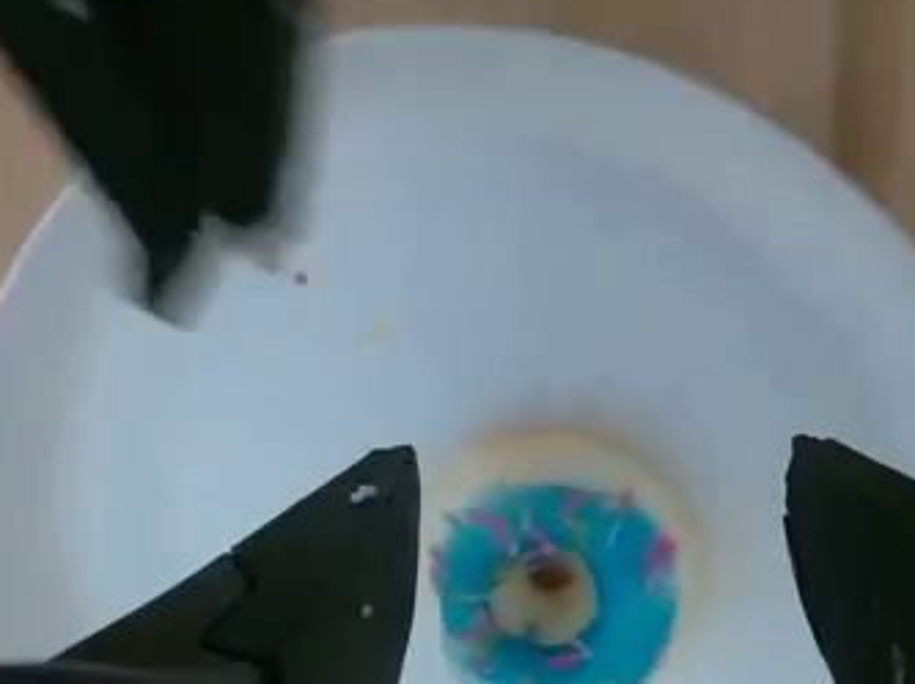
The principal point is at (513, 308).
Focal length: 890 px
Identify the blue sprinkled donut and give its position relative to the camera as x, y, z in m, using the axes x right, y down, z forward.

(0.007, 0.052, 0.157)

